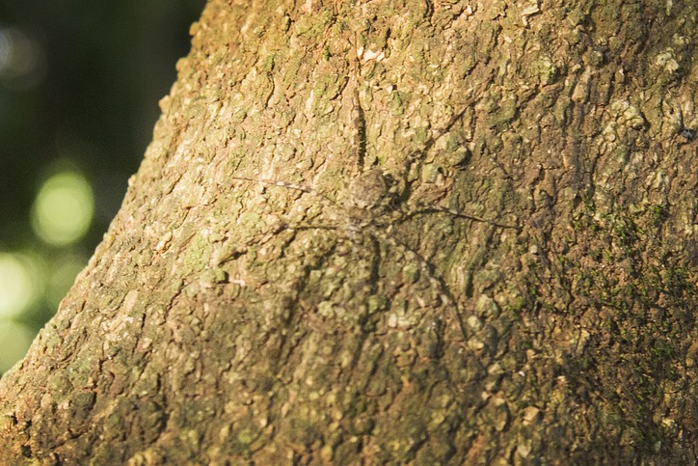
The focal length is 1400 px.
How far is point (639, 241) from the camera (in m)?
0.35
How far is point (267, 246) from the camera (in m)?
0.35
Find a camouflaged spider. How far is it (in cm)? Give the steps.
Location: (382, 205)
Edge pixels: (233, 177), (469, 333)
Apparent size = √((469 − 233)² + (333 − 177)²) = 283 px
Physical size ≈ 7.0 cm
Depth = focal length × physical size ÷ apparent size = 1400 × 7.0 ÷ 283 = 34.6 cm
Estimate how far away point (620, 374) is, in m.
0.34
